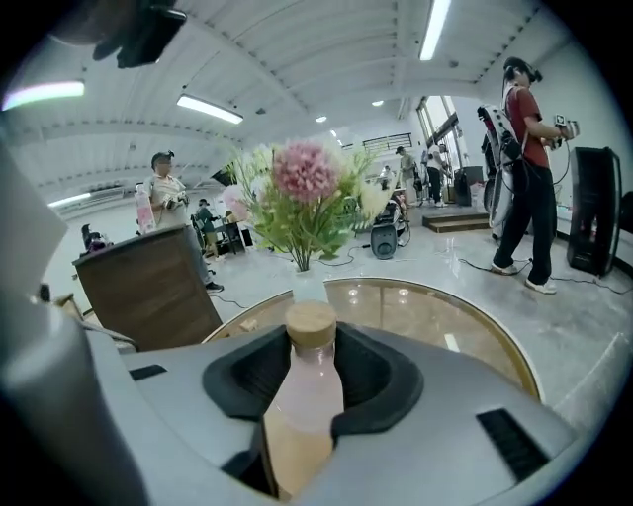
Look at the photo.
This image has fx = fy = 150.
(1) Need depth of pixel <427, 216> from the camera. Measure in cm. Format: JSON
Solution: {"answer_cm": 228.4}
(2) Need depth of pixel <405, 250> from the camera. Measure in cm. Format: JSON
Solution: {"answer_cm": 161.8}
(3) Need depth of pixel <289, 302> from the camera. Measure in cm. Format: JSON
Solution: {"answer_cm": 42.2}
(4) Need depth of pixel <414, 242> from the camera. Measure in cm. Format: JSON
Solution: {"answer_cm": 178.3}
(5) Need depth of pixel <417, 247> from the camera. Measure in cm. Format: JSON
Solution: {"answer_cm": 160.9}
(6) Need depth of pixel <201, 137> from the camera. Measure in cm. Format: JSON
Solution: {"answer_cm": 209.9}
